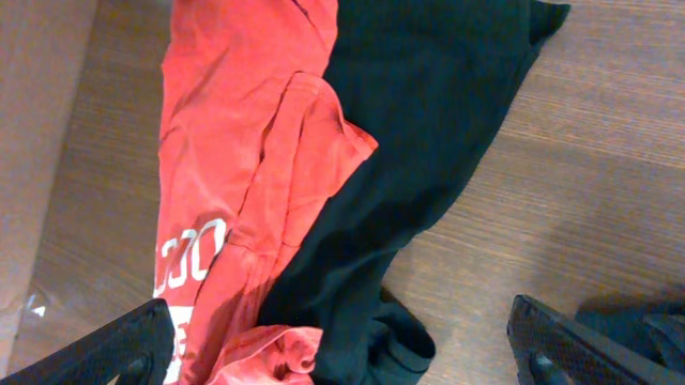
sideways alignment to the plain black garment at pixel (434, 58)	right by 7.5cm
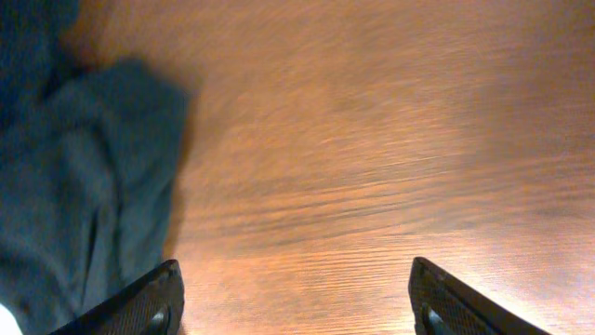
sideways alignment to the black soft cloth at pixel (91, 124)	left by 11.9cm
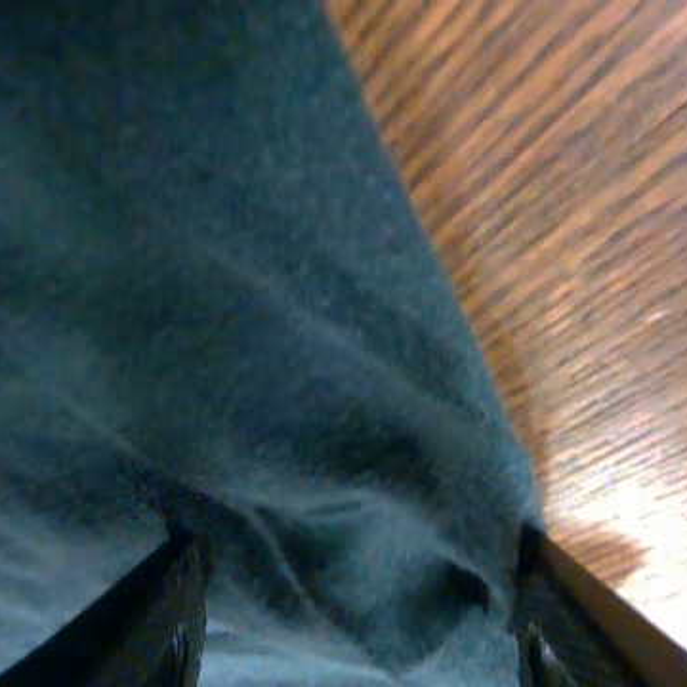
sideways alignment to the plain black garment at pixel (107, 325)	left by 2.7cm
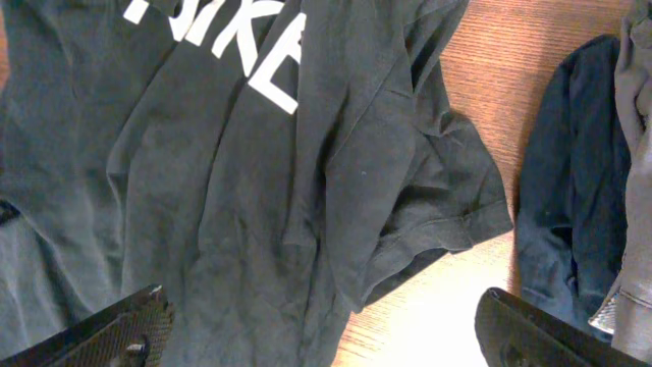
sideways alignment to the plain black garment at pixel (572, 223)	right by 17.2cm
